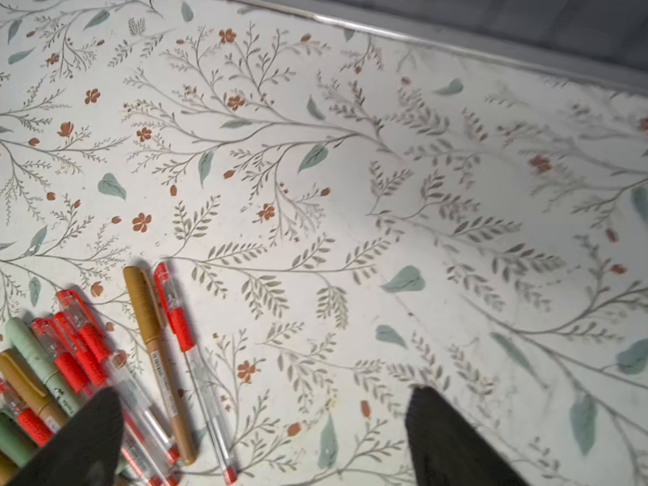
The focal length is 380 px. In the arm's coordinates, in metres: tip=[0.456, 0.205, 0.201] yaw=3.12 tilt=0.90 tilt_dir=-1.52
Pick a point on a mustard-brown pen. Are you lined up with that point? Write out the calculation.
Mustard-brown pen: pixel (137, 284)
Going straight down, the gripper lands at: (297, 392)
Error right in the picture ≈ -0.123 m
Error up in the picture ≈ 0.069 m
Picture right, in the arm's axes = (cos(yaw), sin(yaw)) = (cos(3.12), sin(3.12)) = (-1.000, 0.022)
Picture up, in the arm's axes = (-sin(yaw), cos(yaw)) = (-0.022, -1.000)
Move = error right · picture right + error up · picture up = -0.123 · (-1.000, 0.022) + 0.069 · (-0.022, -1.000) = (0.121, -0.072) m
Goal = tip + move = (0.456, 0.205) + (0.121, -0.072) = (0.577, 0.133) m
Length of the move = √(0.121² + (-0.072)²) = 0.141 m
Lined up (within 0.02 m)? 0.141 ≥ 0.02, so no
